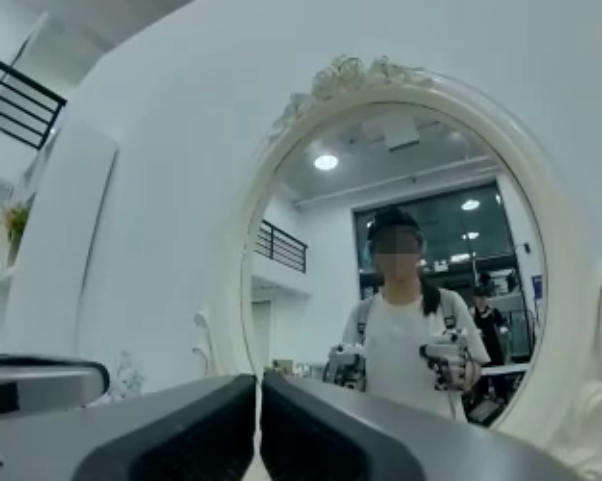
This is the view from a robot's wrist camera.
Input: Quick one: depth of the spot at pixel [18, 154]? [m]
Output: about 2.029 m
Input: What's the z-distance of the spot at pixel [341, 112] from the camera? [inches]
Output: about 19.7 in
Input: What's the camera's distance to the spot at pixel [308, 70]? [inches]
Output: about 22.7 in
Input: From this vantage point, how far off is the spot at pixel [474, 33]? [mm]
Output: about 412 mm
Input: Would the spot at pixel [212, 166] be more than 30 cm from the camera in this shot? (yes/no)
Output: yes
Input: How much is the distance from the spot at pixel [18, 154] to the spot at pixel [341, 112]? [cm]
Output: about 328.9 cm
